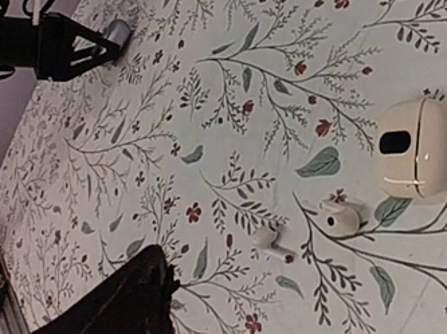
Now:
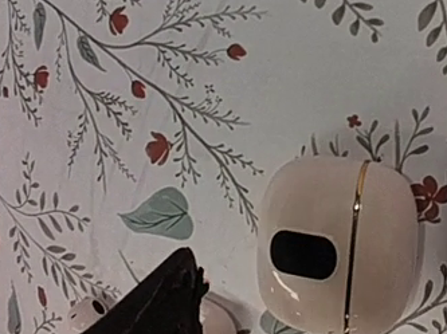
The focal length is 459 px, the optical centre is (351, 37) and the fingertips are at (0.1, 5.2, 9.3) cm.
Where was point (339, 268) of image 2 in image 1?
[412, 143]
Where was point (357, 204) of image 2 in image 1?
[421, 112]
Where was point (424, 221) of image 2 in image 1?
out of view
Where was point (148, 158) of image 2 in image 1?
[316, 134]
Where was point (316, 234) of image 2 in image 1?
[401, 130]
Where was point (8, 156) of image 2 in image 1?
[219, 157]
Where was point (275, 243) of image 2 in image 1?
[381, 140]
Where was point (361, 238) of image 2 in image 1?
[423, 127]
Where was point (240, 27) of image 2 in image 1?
[369, 59]
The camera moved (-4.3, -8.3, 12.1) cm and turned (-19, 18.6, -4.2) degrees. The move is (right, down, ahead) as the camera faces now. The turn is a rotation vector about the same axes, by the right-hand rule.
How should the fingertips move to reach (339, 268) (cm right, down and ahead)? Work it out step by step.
Same point in image 1: (412, 143)
Lens distortion: large, but it mostly cancels out here
With the camera's turn undone = (412, 143) rotated by (19, -18.6, 4.2) degrees = (258, -14)
Parallax in y = -14 - 268 = -282 px
Pixels from centre = -14 - 37 = -51 px
Depth = (focal length * move down - pixels from centre * move ahead) / parallax = (459 * (-8.3) - (-51) * 12.1) / (-282) = (-3809.7 - (-617.1)) / (-282) = -3192.6 / (-282) = 11.3 cm
Right of the camera ≈ -0.3 cm
Down from the camera ≈ 6.2 cm
Offset = (right, down, depth) - fingertips = (-0.3, 6.2, 11.3) - (0.1, 5.2, 9.3) = (-0.4, 1.0, 2.0) cm
Would the fingertips close on that exact spot? maybe
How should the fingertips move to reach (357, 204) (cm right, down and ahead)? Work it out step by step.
Same point in image 1: (421, 112)
Lens distortion: small
With the camera's turn undone = (421, 112) rotated by (19, -18.6, 4.2) degrees = (269, -44)
Parallax in y = -44 - 204 = -248 px
Pixels from centre = -44 - 37 = -81 px
Depth = (focal length * move down - pixels from centre * move ahead) / parallax = (459 * (-8.3) - (-81) * 12.1) / (-248) = (-3809.7 - (-980.1)) / (-248) = -2829.6 / (-248) = 11.4 cm
Right of the camera ≈ 0.2 cm
Down from the camera ≈ 4.3 cm
Offset = (right, down, depth) - fingertips = (0.2, 4.3, 11.4) - (0.1, 5.2, 9.3) = (0.1, -0.9, 2.1) cm
Would the fingertips close on that exact spot? no
